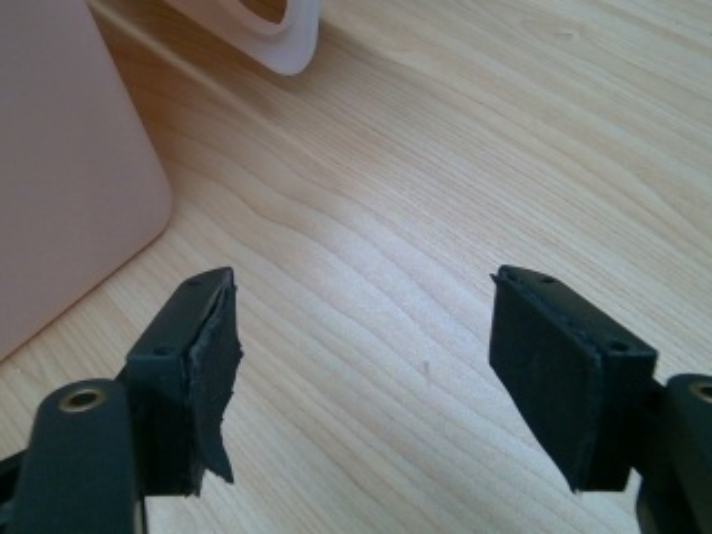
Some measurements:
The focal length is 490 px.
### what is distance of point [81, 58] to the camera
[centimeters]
About 13.0 cm from the camera.

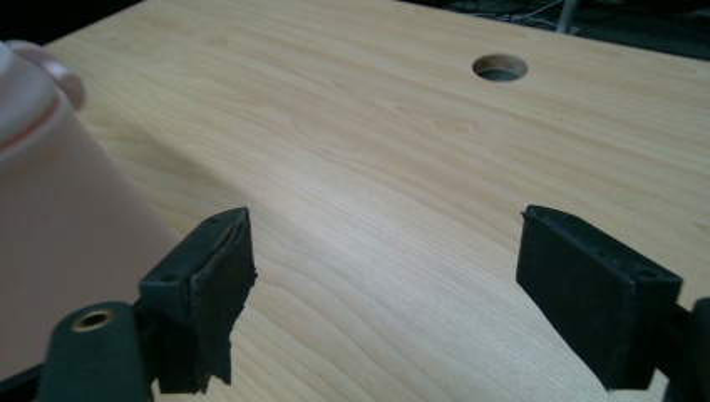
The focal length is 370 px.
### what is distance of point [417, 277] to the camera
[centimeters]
About 21.3 cm from the camera.

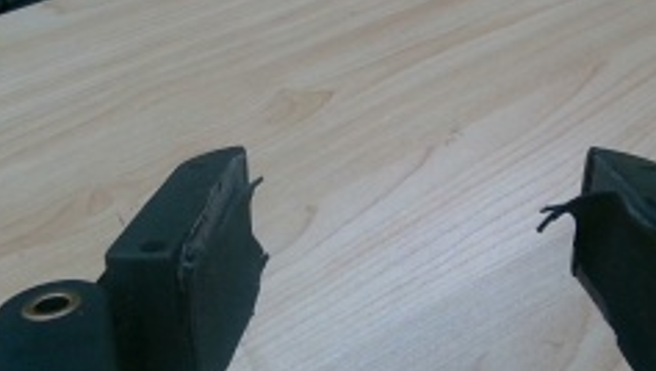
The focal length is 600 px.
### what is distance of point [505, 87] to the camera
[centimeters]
About 30.8 cm from the camera.

